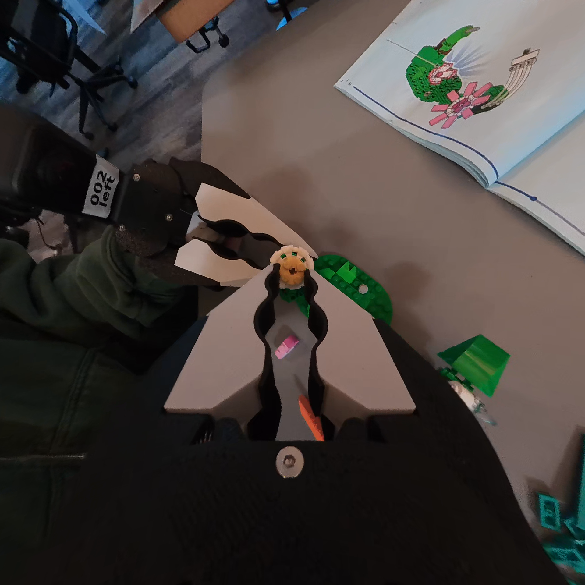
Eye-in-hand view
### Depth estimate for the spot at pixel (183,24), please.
31.5cm

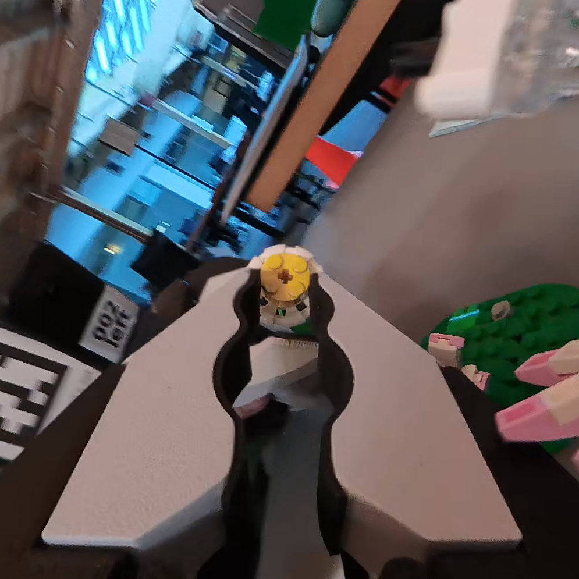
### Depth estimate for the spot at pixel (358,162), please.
47.7cm

